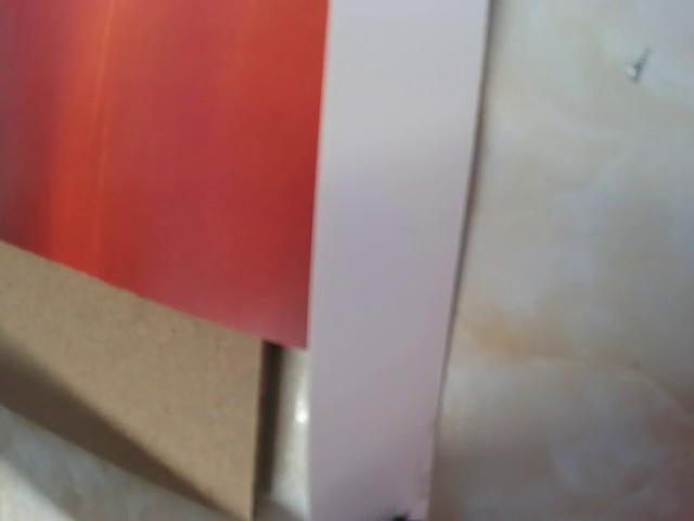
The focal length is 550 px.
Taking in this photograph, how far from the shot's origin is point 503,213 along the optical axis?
0.279 feet

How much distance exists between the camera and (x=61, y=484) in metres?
0.14

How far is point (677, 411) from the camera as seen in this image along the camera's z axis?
76mm

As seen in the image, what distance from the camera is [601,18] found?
0.08 meters

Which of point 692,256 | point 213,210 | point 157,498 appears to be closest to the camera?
point 692,256

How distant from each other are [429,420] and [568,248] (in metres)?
0.04

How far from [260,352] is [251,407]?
1.1 centimetres

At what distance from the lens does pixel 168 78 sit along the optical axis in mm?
105

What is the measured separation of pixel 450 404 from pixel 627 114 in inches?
2.14

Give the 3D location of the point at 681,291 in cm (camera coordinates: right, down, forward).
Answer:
(5.1, 0.5, 7.4)

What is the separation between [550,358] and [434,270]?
23 mm

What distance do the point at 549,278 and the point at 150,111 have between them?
0.270 feet

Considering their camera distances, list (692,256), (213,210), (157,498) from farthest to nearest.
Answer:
(157,498), (213,210), (692,256)

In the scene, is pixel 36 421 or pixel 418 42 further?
pixel 36 421

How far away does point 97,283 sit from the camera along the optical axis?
0.392 ft

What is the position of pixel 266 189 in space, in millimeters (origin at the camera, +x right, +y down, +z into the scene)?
(-13, -12, 96)

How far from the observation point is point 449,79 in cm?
8.3

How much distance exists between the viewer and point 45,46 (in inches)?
4.84

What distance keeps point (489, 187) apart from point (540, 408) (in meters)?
0.04

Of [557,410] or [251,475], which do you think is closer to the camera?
[557,410]

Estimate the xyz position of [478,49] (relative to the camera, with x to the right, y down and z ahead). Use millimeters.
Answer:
(21, -33, 82)

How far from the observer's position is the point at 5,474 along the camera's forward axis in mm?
155

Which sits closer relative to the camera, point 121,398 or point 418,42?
point 418,42
